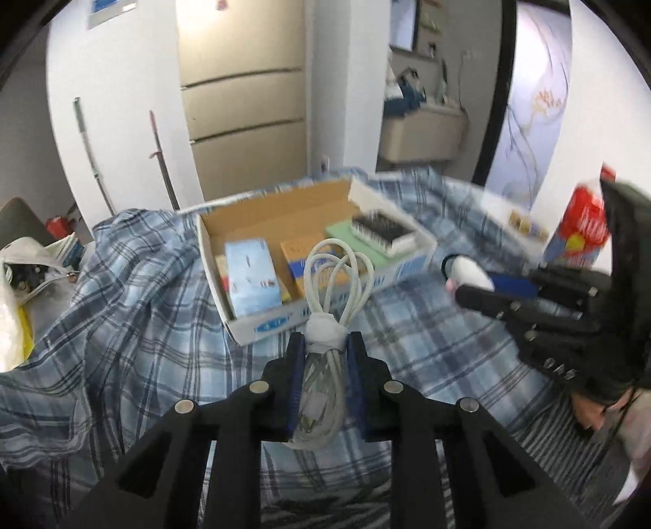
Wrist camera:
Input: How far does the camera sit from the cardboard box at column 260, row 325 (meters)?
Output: Looks like 0.20 m.
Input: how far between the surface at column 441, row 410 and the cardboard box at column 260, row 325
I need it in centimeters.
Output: Around 16 cm.
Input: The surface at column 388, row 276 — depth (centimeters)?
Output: Approximately 25 cm.
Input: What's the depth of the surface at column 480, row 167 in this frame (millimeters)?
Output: Roughly 1646 mm.
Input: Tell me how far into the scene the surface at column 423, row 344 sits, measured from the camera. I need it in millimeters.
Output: It's 221 mm away.
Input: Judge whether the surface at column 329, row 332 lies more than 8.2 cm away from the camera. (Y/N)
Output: Y
